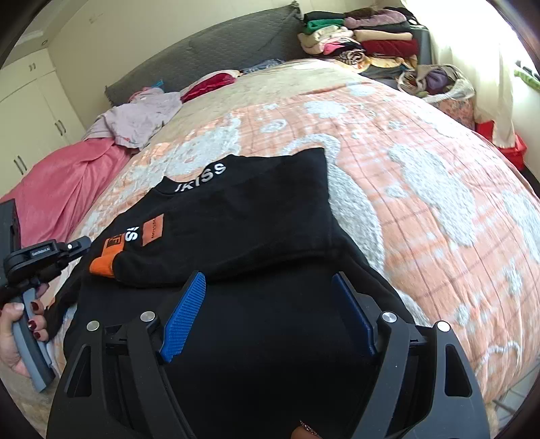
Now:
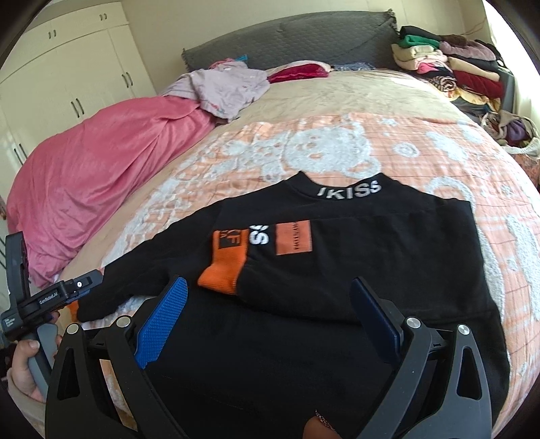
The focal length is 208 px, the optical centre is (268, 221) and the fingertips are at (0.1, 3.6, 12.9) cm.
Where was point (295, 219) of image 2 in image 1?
[155, 215]
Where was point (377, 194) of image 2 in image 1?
[221, 174]
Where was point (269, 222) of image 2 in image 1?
[140, 223]
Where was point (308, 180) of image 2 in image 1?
[172, 182]
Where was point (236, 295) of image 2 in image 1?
[114, 277]
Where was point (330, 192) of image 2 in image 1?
[184, 186]
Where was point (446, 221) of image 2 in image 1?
[283, 174]
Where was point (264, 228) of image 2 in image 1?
[135, 228]
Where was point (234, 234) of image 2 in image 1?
[116, 237]
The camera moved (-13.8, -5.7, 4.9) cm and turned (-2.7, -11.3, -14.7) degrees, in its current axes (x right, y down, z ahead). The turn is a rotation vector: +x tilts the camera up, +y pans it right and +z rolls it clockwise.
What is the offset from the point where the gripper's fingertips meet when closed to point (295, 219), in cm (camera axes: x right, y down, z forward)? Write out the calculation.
Same point in image 1: (155, 215)
Lens distortion: too large to triangulate
Depth by eye ~ 26.4 cm
Right of the camera = (x - centre x) * depth / focal length = (295 - 268) * 26.4 / 208 = 3.4 cm
Down from the camera = (y - centre y) * depth / focal length = (219 - 221) * 26.4 / 208 = -0.3 cm
From the fingertips = (right, down, depth) - fingertips = (3.4, -0.3, 26.4) - (0.1, 3.6, 12.9) = (3.3, -3.9, 13.5) cm
Would closing now pinch that exact spot? no
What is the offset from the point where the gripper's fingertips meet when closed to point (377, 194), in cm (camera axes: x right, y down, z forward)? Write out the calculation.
Same point in image 1: (221, 174)
Lens distortion: too large to triangulate
Depth by eye ~ 25.6 cm
Right of the camera ~ 14.9 cm
Down from the camera ~ -3.8 cm
From the fingertips = (right, down, depth) - fingertips = (14.9, -3.8, 25.6) - (0.1, 3.6, 12.9) = (14.8, -7.4, 12.7) cm
Would closing now pinch that exact spot? no
